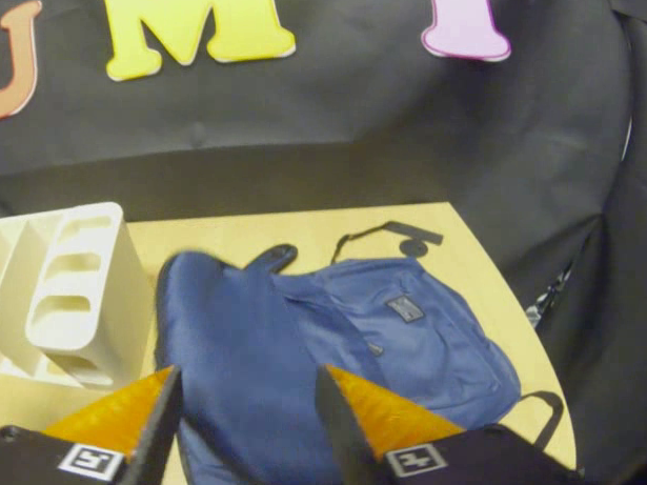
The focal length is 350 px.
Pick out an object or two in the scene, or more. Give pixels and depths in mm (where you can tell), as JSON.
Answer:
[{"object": "bookshelf", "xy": [48, 294], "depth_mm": 318}, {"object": "schoolbag", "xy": [311, 358]}]

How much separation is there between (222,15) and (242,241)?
48.8 centimetres

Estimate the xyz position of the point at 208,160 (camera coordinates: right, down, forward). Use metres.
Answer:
(-0.214, -0.183, 0.625)

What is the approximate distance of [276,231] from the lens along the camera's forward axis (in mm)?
686

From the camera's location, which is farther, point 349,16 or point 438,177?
point 438,177

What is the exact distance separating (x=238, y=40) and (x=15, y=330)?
2.117ft

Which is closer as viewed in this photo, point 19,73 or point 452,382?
point 452,382

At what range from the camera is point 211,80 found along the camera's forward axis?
539 mm

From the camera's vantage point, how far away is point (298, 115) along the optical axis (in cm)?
58.1

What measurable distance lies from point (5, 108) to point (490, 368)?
104.6 centimetres

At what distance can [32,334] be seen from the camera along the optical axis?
0.272m

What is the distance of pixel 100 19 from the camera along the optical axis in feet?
1.386

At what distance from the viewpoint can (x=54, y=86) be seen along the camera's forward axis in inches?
19.01

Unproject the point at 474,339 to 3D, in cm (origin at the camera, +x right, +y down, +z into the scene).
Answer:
(20.2, 13.4, 40.3)

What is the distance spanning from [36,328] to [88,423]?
33.1cm

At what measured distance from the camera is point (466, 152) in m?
0.645

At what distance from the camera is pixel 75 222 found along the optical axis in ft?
1.316
